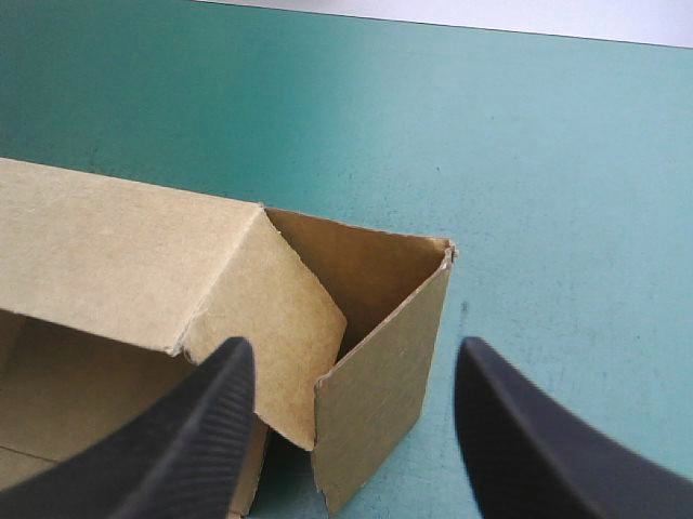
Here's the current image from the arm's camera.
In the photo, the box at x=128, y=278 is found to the left of the gripper.
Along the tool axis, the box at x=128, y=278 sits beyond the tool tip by 10.7 centimetres.
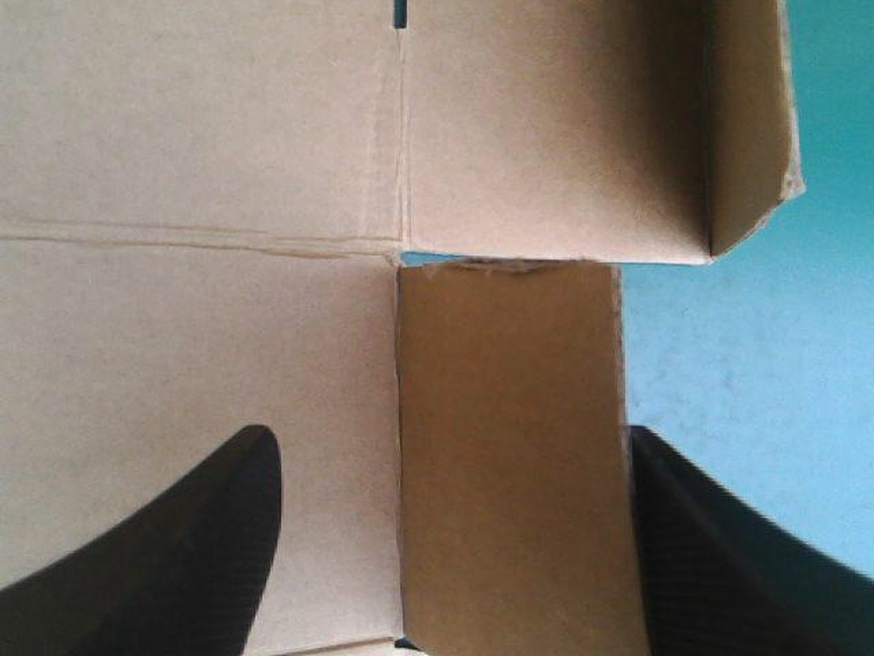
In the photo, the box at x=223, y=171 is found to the left of the gripper.
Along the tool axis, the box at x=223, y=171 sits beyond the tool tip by 6.5 centimetres.
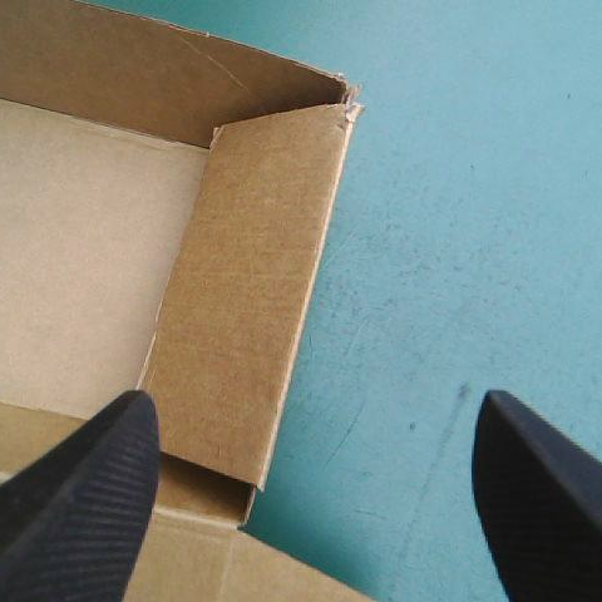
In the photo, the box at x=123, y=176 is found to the left of the gripper.
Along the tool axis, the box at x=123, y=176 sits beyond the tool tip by 27.9 centimetres.
